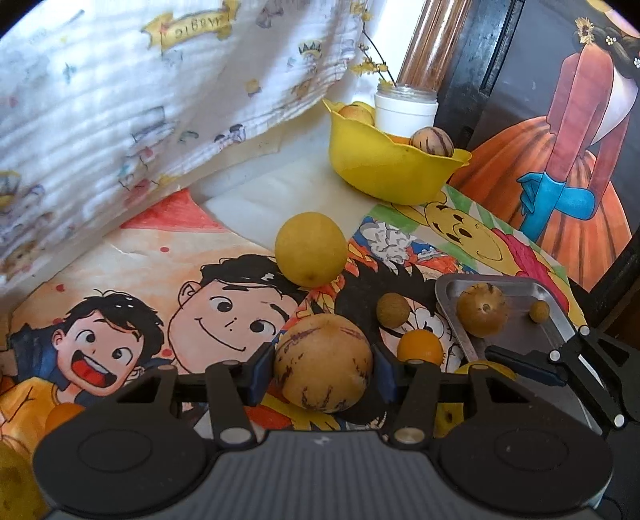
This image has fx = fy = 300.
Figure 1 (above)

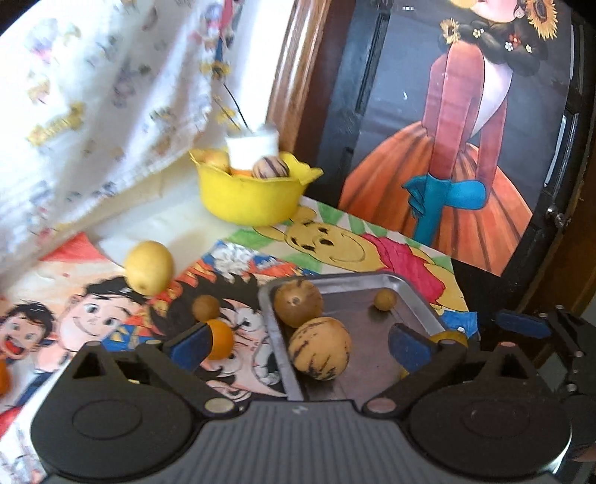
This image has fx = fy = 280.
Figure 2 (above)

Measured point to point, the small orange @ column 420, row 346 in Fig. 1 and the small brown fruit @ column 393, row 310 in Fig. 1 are four centimetres apart.
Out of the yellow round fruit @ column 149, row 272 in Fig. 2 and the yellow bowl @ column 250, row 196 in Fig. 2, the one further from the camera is the yellow bowl.
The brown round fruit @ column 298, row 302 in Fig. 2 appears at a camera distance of twenty-six centimetres.
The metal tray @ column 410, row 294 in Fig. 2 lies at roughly thirty-four centimetres from the camera.
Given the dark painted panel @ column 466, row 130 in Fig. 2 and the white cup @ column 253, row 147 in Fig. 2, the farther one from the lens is the dark painted panel.
